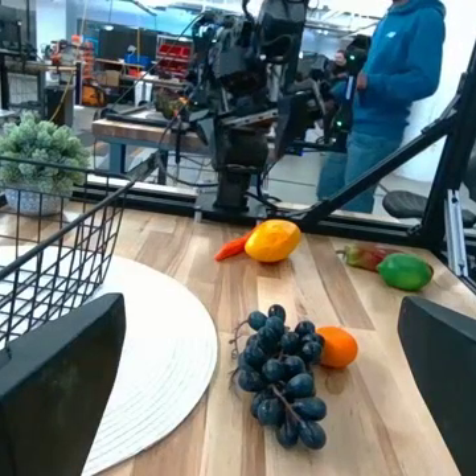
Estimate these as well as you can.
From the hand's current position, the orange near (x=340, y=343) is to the right.
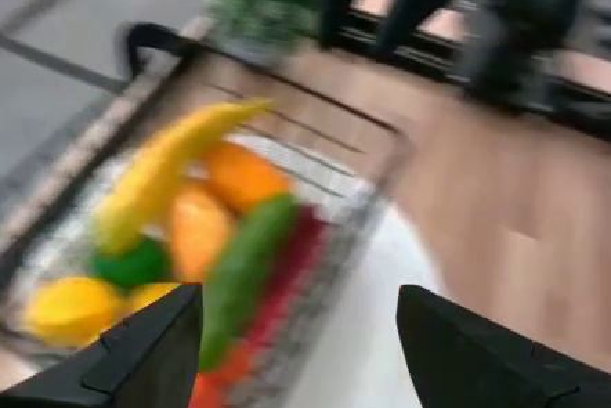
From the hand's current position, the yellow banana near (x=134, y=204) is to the left.
